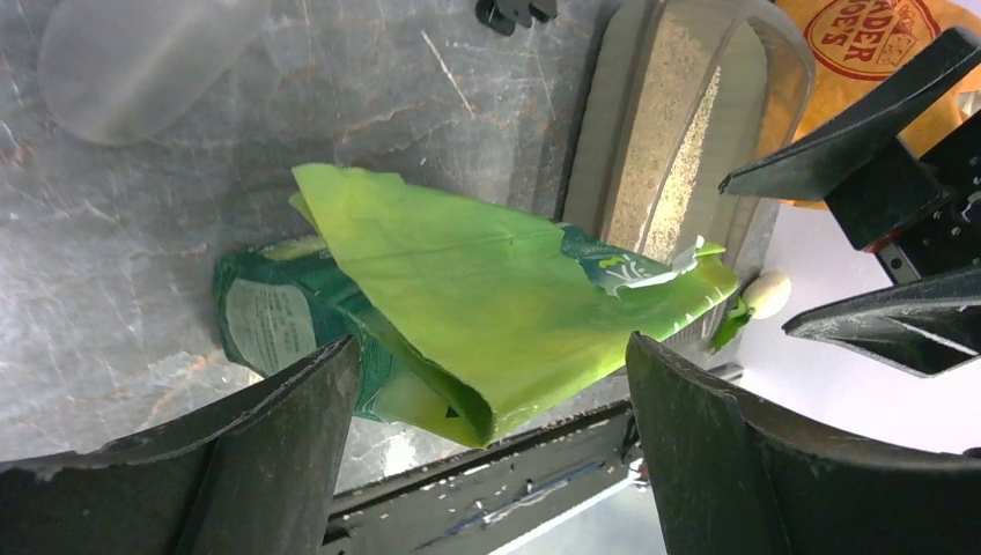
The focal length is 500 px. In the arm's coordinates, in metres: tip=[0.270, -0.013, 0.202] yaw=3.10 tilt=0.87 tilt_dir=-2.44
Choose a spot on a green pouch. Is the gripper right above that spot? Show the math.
Green pouch: pixel (492, 305)
Going straight down, the gripper lands at: (445, 316)
Gap right in the picture ≈ 0.023 m
Gap up in the picture ≈ -0.003 m
Picture right, in the arm's axes = (cos(yaw), sin(yaw)) = (cos(3.10), sin(3.10)) = (-0.999, 0.042)
Picture up, in the arm's axes = (-sin(yaw), cos(yaw)) = (-0.042, -0.999)
Move = gap right × picture right + gap up × picture up = 0.023 × (-0.999, 0.042) + (-0.003) × (-0.042, -0.999) = (-0.023, 0.004) m
Goal = tip + move = (0.270, -0.013) + (-0.023, 0.004) = (0.247, -0.009) m
Length of the move = √((-0.023)² + 0.004²) = 0.023 m
Lined up (within 0.02 m)? 0.023 ≥ 0.02, so no
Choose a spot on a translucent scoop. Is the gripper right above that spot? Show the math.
Translucent scoop: pixel (134, 57)
Going straight down, the gripper lands at: (445, 316)
Gap right in the picture ≈ -0.049 m
Gap up in the picture ≈ 0.087 m
Picture right, in the arm's axes = (cos(yaw), sin(yaw)) = (cos(3.10), sin(3.10)) = (-0.999, 0.042)
Picture up, in the arm's axes = (-sin(yaw), cos(yaw)) = (-0.042, -0.999)
Move = gap right × picture right + gap up × picture up = -0.049 × (-0.999, 0.042) + 0.087 × (-0.042, -0.999) = (0.045, -0.089) m
Goal = tip + move = (0.270, -0.013) + (0.045, -0.089) = (0.315, -0.102) m
Length of the move = √(0.045² + (-0.089)²) = 0.100 m
Lined up (within 0.02 m)? 0.100 ≥ 0.02, so no
